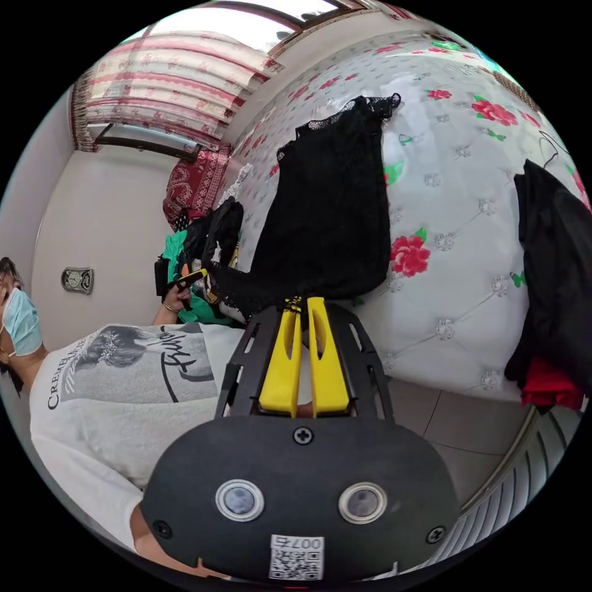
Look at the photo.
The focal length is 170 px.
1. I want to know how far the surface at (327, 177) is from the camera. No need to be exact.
0.44 m.
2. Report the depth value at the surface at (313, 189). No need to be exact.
0.48 m.
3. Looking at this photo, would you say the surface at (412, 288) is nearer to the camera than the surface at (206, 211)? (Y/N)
Y.
